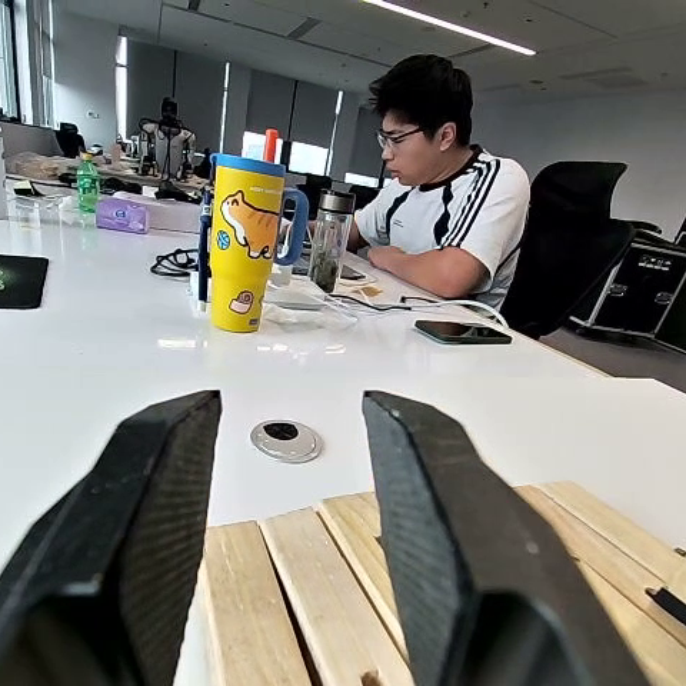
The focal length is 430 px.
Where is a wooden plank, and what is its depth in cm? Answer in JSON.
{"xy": [352, 649], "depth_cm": 17.7}
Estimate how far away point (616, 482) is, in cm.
37.5
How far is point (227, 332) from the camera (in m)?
0.56
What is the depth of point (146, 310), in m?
0.58
